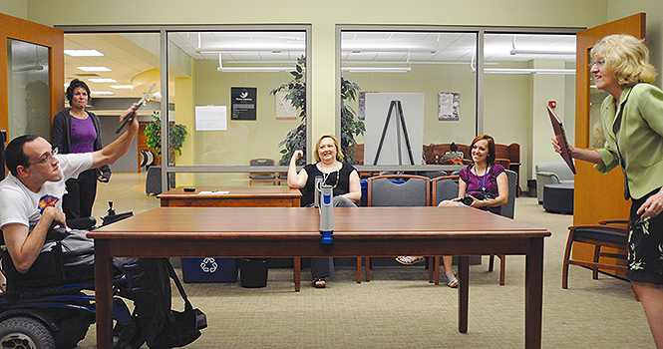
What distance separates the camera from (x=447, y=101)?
516 centimetres

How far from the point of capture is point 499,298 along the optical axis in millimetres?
3631

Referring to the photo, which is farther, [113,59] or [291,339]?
[113,59]

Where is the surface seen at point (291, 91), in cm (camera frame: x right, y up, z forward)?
(-42, 87, 507)

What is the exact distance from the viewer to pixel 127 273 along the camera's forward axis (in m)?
2.30

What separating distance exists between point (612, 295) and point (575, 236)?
51cm

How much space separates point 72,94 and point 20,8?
1.29 meters

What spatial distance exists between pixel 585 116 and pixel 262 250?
3.83m

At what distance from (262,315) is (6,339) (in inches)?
57.4

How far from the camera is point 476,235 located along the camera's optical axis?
205 centimetres

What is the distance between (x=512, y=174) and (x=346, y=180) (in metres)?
1.75

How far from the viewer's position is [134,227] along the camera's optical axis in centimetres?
213

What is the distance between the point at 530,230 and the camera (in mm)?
2082

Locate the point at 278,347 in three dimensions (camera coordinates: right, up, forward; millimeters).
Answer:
(-292, -955, 2664)

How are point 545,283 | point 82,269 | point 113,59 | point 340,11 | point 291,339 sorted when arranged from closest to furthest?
point 82,269
point 291,339
point 545,283
point 340,11
point 113,59

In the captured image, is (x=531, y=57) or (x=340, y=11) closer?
(x=340, y=11)

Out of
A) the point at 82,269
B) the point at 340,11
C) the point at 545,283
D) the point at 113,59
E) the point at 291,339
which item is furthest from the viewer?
the point at 113,59

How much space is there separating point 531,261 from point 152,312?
178 centimetres

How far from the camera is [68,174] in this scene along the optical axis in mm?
2727

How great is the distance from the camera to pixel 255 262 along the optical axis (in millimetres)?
3965

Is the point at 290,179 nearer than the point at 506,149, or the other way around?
the point at 290,179

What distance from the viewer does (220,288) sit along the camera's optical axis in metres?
3.95

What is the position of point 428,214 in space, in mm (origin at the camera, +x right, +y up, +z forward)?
(530, -221, 2646)
